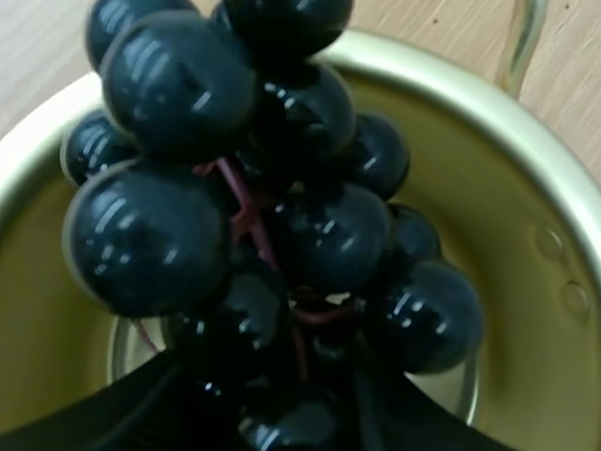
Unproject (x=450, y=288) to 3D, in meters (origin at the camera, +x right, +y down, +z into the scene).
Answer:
(0.028, 0.012, 0.092)

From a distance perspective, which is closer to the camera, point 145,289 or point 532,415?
point 145,289

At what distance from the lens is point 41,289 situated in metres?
0.132

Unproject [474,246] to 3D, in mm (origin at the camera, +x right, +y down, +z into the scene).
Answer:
(52, 6, 145)

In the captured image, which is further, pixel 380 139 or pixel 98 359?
pixel 98 359

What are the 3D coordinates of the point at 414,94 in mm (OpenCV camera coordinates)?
(27, -31, 115)

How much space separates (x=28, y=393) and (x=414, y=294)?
0.105 meters

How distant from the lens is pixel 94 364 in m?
0.160

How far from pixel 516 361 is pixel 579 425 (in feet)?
0.095

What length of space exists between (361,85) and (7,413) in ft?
0.385

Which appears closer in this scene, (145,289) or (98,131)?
(145,289)

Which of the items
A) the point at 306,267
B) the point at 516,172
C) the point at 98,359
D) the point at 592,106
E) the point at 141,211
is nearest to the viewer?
the point at 141,211

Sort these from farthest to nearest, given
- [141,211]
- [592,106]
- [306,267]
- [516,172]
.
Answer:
1. [592,106]
2. [516,172]
3. [306,267]
4. [141,211]

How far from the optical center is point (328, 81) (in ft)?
0.299

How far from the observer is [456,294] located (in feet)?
0.302

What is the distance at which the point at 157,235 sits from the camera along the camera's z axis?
0.072m

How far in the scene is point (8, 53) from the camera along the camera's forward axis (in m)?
0.196

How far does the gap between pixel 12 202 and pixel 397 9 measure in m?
0.153

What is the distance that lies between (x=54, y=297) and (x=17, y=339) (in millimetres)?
14

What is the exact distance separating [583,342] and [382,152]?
2.60 inches

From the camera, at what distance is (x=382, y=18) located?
0.636ft

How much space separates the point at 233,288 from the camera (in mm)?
88

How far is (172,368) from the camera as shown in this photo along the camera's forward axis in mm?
98
